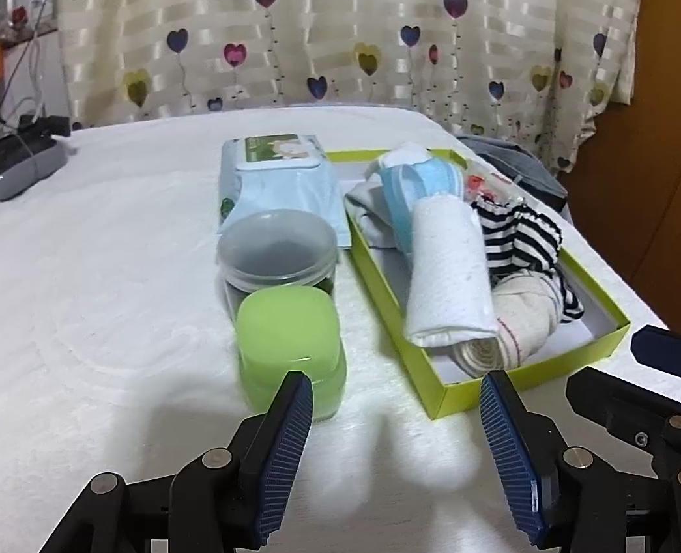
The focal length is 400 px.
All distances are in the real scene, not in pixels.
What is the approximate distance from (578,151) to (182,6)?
108.4 cm

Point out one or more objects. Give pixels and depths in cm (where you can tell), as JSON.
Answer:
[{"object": "clear-lidded dark jar", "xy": [278, 254]}, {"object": "lime-green jar", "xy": [291, 342], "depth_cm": 17.2}, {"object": "white-covered bench", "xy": [37, 303]}]

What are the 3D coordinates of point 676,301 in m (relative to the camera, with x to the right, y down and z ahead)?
(0.840, 0.065, 0.750)

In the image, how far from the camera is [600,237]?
978 millimetres

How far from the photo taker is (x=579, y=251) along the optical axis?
1.106 ft

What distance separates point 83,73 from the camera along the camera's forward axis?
1.721 ft

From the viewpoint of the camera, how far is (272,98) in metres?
0.783

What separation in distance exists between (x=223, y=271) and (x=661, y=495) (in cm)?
21.2

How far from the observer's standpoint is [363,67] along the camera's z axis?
2.552 ft

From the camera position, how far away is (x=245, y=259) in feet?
0.704

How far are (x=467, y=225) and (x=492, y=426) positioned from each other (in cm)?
15.1

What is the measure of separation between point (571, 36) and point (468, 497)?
1048mm

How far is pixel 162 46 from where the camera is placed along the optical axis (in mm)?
594

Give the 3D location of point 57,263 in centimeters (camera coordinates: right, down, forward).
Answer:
(-25.4, -1.1, 29.2)

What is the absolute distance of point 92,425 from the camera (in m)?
0.188

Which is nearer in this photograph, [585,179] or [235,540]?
[235,540]

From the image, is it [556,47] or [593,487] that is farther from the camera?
[556,47]

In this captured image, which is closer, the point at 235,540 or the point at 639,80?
the point at 235,540
